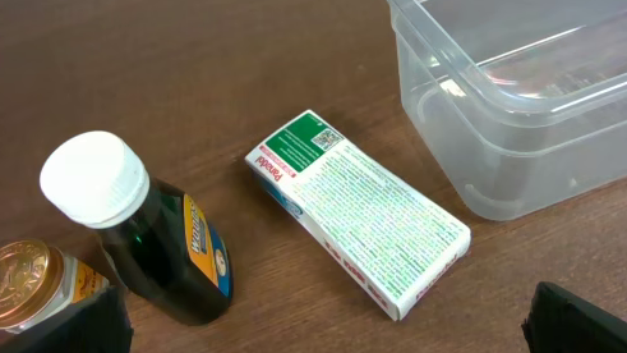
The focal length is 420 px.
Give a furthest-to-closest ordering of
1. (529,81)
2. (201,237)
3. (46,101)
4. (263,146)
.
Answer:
(46,101)
(529,81)
(263,146)
(201,237)

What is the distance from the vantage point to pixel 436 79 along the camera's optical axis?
19.8cm

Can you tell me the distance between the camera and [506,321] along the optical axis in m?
0.192

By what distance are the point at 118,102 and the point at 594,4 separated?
0.375 metres

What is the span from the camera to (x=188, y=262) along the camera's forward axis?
179 mm

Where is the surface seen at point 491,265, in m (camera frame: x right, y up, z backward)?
(0.090, -0.045, -0.208)

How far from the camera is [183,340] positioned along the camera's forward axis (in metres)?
0.216

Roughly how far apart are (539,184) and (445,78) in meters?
0.072

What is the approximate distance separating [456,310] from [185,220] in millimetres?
133

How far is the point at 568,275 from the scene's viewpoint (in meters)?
0.197

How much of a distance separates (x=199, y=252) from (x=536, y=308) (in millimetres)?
139

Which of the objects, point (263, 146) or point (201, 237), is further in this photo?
point (263, 146)

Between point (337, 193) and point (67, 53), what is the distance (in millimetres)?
329

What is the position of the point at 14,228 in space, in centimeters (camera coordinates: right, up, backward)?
(-19.6, -3.4, -28.1)

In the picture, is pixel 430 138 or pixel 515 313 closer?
pixel 515 313

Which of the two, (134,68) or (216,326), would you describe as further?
(134,68)

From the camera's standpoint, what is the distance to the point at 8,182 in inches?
12.10

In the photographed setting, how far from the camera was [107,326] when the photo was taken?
9.1cm

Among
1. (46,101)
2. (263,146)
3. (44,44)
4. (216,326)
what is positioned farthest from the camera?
(44,44)

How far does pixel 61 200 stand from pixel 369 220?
129 millimetres

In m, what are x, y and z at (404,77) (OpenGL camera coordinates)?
(0.057, 0.062, -0.254)

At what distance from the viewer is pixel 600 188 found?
0.220 m

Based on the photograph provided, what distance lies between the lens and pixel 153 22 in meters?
0.400
